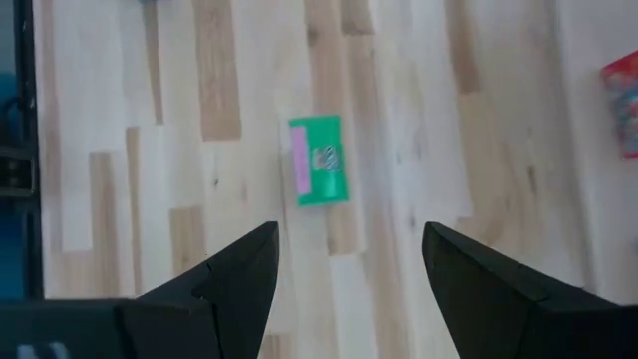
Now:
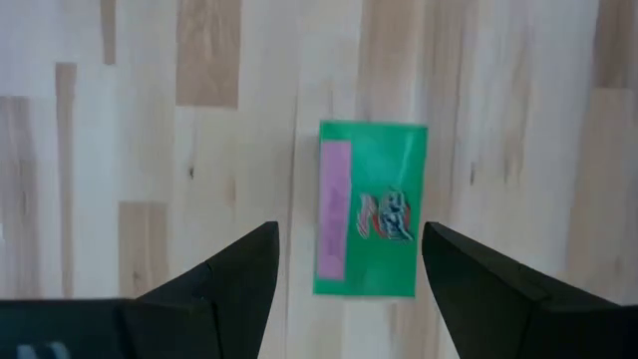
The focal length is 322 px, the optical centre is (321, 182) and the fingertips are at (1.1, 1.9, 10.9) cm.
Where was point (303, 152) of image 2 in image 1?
[286, 158]
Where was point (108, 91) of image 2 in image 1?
[159, 140]
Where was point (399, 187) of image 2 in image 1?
[332, 143]
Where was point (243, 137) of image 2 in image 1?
[248, 156]
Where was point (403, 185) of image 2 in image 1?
[333, 141]
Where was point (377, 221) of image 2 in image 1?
[323, 160]
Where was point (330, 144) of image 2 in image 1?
[295, 129]
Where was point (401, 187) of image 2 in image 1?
[333, 142]
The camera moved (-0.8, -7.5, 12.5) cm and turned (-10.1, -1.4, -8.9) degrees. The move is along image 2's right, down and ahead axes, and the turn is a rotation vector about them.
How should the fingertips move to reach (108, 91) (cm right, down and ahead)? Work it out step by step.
In image 1: (159, 140)
Lens distortion: small
Without the rotation = (159, 140) rotated by (10.1, 1.4, 8.9) degrees = (175, 56)
Disparity in x = 175 - 108 = 67 px
Pixels from centre = 175 - 321 = -146 px
Depth = (focal length * move right - pixels from centre * move ahead) / disparity = (322 * (-0.8) - (-146) * 12.5) / 67 = (-257.6 - (-1825)) / 67 = 1567.4 / 67 = 23.4 cm
Right of the camera: about -15.7 cm
Down from the camera: about -6.7 cm
From the fingertips = (right, down, depth) - fingertips = (-15.7, -6.7, 23.4) - (1.1, 1.9, 10.9) = (-16.8, -8.6, 12.5) cm
If I closed now, would that point be between the fingertips? no
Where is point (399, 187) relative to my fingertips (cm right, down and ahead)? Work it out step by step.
In image 1: (332, 143)
Lens distortion: small
Without the rotation = (332, 143) rotated by (10.1, 1.4, 8.9) degrees = (351, 87)
Disparity in y = 87 - 187 = -100 px
Pixels from centre = 87 - 182 = -95 px
Depth = (focal length * move down - pixels from centre * move ahead) / disparity = (322 * (-7.5) - (-95) * 12.5) / (-100) = (-2415 - (-1187.5)) / (-100) = -1227.5 / (-100) = 12.3 cm
Right of the camera = (x - centre x) * depth / focal length = (399 - 321) * 12.3 / 322 = 3.0 cm
Down from the camera = (y - centre y) * depth / focal length = (187 - 182) * 12.3 / 322 = 0.2 cm
From the fingertips = (right, down, depth) - fingertips = (3.0, 0.2, 12.3) - (1.1, 1.9, 10.9) = (1.9, -1.7, 1.4) cm
If I closed now, would that point be between the fingertips? no
